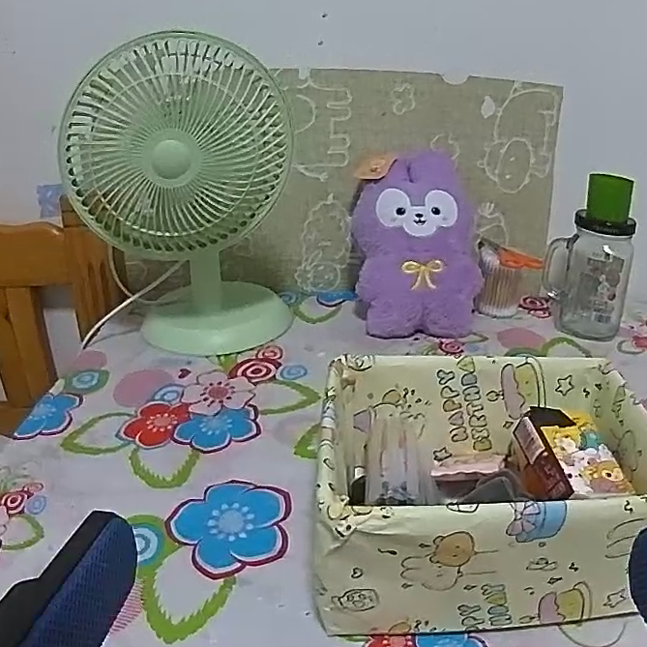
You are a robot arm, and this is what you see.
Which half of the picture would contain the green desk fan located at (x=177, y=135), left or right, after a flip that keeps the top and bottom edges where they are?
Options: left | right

right

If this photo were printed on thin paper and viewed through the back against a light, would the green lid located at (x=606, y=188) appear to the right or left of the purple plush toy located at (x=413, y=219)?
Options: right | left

left

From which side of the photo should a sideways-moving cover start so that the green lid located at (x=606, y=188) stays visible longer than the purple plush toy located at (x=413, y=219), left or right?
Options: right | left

left

